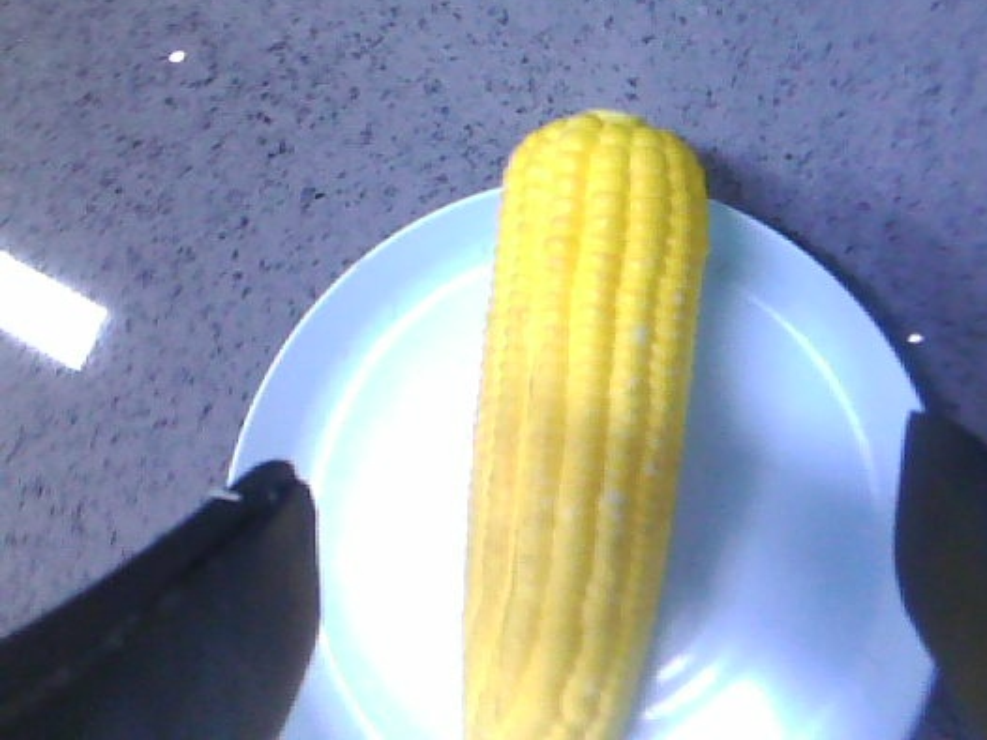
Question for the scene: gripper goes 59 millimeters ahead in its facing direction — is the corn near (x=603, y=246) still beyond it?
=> Yes
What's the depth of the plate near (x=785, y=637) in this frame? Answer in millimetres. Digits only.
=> 224
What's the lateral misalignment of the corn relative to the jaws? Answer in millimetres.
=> left: 2
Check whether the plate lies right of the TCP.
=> Yes
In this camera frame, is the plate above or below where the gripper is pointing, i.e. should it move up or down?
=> down
